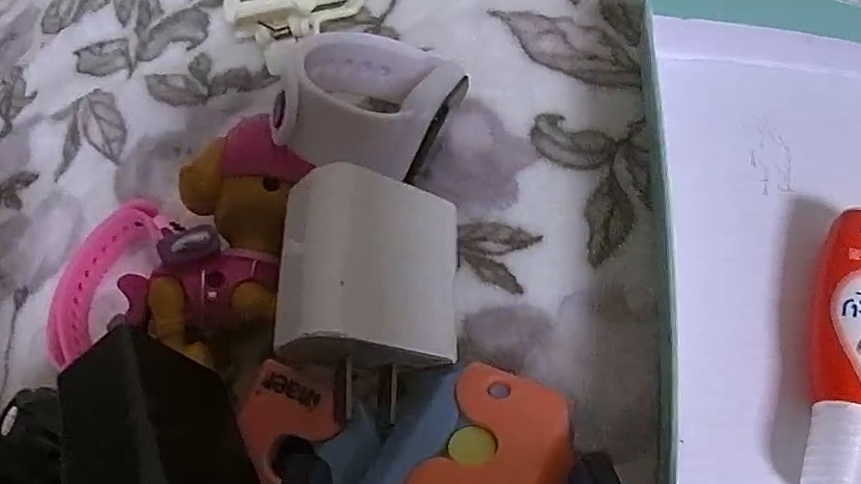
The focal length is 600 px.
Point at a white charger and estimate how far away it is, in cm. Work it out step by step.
Location: (371, 253)
Endpoints: (365, 169), (365, 367)
Size in the image = 367 - 169 = 198 px
Real size ≈ 4.6 cm
Distance = focal length × real size / size in the image = 600 × 4.6 / 198 = 13.9 cm
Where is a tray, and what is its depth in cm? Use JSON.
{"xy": [799, 109], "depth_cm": 15.8}
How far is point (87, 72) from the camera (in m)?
0.227
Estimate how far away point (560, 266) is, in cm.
15.9
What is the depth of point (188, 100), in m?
0.205
